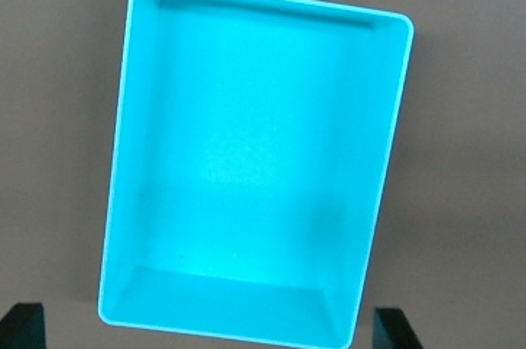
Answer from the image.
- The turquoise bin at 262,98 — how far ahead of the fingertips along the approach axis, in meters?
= 0.414
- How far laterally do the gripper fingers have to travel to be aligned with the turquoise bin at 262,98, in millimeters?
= 26 right
